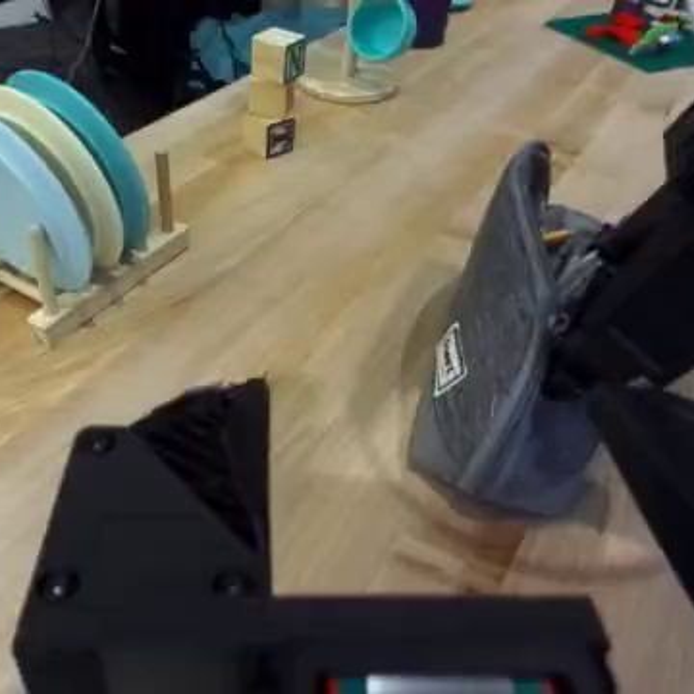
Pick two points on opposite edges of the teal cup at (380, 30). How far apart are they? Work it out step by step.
True span ≈ 6.3 cm
Edges: (347, 30), (415, 30)
Span in pixels = 415 − 347 = 68 px
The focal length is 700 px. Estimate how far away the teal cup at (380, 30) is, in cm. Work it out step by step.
Depth = focal length × true span / span in pixels = 700 × 6.3 / 68 = 64.9 cm
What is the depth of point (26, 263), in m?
0.395
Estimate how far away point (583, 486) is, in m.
0.330
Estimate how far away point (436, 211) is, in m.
0.524
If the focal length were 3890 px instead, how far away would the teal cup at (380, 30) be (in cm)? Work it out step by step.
Depth = focal length × true span / span in pixels = 3890 × 6.3 / 68 = 360.4 cm
